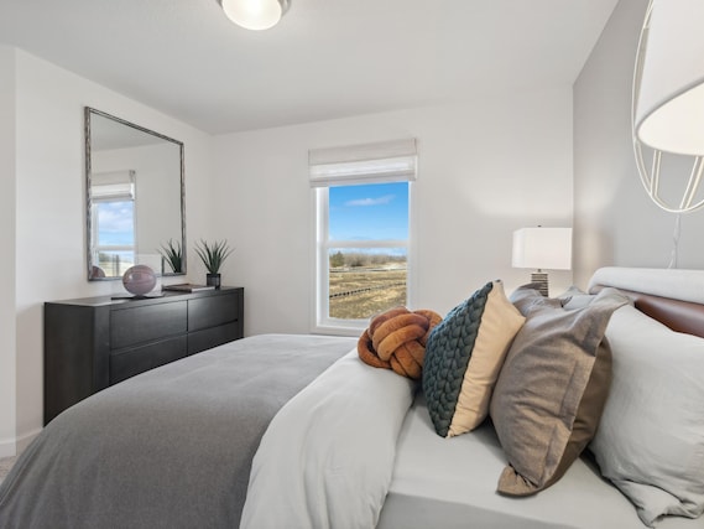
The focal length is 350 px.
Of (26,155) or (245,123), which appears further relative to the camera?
(245,123)

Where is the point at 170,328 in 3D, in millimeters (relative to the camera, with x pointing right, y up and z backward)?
(-1404, -496, -2660)

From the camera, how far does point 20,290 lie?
2.12 metres

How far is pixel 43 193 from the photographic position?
7.42ft

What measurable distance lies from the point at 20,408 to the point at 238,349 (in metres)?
1.64

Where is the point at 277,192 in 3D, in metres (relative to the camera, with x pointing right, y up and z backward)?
(-0.75, 0.72, -3.53)

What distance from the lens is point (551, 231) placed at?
2.33m

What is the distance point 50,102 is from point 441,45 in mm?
2612

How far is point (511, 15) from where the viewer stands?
6.44 feet

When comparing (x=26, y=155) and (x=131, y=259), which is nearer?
(x=26, y=155)

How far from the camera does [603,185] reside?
2.14 metres

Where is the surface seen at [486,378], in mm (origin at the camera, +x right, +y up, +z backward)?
(382, -324, -1024)

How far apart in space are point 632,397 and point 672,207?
0.96 metres

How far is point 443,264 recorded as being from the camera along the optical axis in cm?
307

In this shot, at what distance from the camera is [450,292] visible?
3.05 metres

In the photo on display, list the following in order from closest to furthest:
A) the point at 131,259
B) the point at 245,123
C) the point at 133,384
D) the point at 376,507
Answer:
1. the point at 376,507
2. the point at 133,384
3. the point at 131,259
4. the point at 245,123

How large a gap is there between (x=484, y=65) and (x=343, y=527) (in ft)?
8.93

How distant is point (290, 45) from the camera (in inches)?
85.8

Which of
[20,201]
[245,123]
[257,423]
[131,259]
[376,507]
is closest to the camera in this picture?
[376,507]

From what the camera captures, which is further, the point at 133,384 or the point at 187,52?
the point at 187,52

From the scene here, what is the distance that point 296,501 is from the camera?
0.80m

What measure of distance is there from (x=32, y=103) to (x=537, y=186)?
142 inches

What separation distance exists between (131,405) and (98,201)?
216 centimetres
